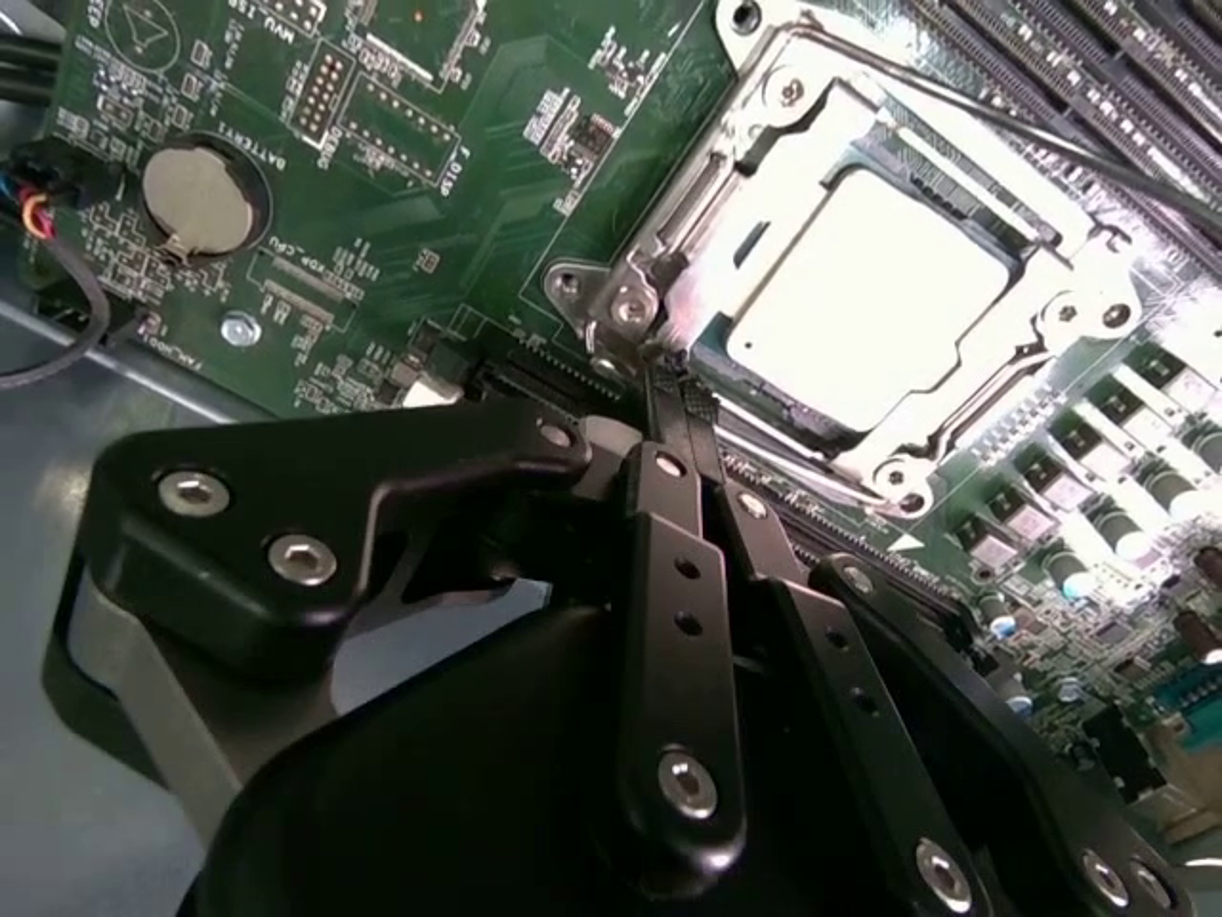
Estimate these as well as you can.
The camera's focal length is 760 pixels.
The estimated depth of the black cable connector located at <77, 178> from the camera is 13 centimetres.
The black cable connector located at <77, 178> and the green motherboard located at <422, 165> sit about 6 centimetres from each other.
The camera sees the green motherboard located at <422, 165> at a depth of 14 centimetres.
